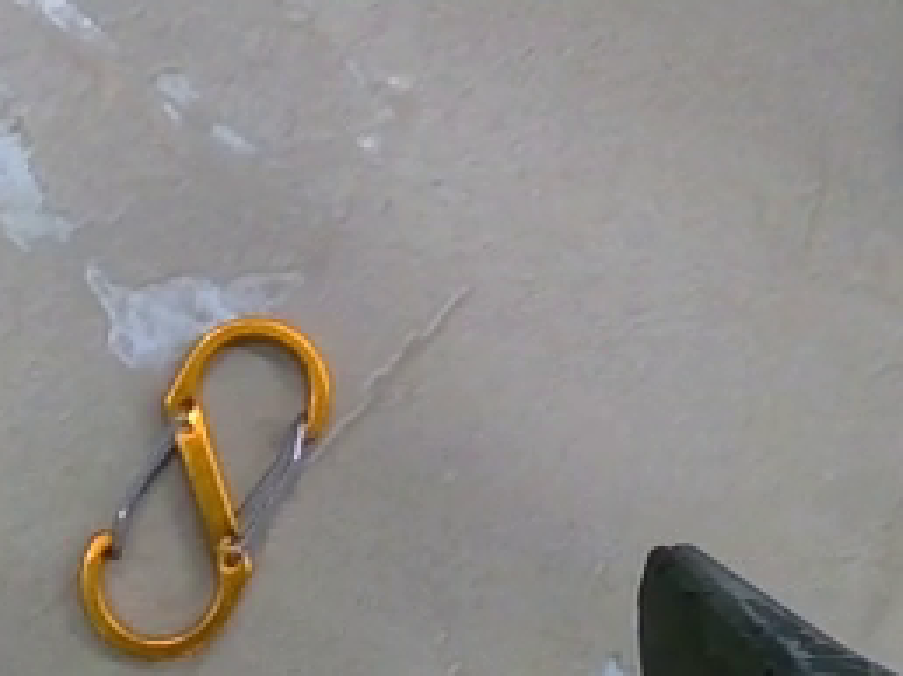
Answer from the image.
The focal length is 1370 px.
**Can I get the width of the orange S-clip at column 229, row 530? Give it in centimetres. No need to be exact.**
Roughly 2 cm.

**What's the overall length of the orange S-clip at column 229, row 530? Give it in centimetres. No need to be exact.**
My estimate is 5 cm.

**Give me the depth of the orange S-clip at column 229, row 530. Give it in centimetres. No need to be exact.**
The orange S-clip at column 229, row 530 sits about 19 cm away.

